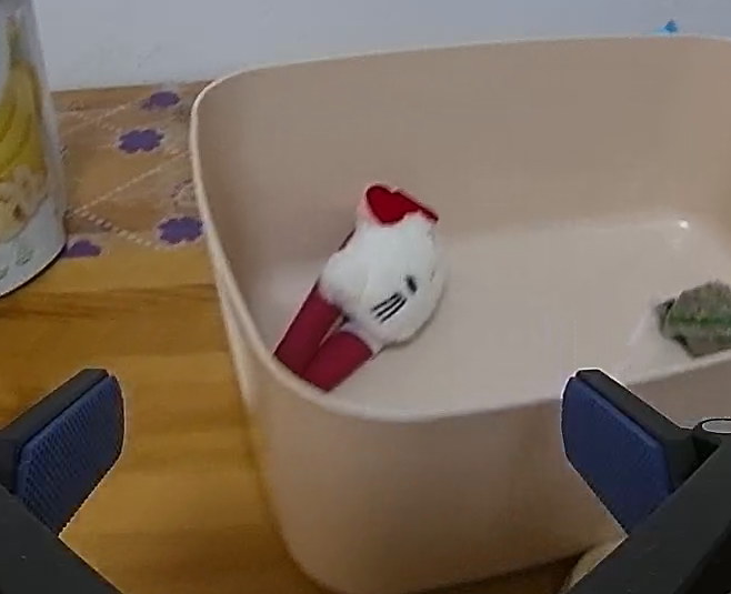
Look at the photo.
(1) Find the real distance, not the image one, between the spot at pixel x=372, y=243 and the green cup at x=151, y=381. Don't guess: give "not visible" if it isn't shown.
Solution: not visible
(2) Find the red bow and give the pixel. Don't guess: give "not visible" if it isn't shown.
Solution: x=396, y=205
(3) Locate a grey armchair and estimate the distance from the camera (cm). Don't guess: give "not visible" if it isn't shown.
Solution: not visible
